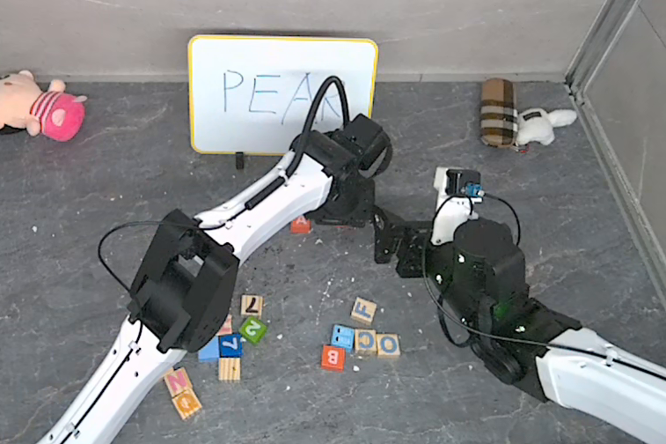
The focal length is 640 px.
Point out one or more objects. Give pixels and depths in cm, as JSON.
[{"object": "plaid white plush toy", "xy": [502, 125], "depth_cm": 111.9}, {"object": "pink striped plush pig", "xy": [14, 99], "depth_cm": 110.9}, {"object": "green 2 block", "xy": [252, 329], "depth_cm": 90.6}, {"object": "orange wooden block", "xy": [186, 403], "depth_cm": 84.2}]
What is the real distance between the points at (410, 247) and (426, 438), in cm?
26.9
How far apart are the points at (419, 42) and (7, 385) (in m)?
0.897
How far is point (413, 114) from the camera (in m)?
1.189
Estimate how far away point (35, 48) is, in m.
1.215
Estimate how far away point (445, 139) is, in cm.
114.3
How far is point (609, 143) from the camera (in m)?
1.206
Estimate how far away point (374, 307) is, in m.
0.936
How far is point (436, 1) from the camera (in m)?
1.137
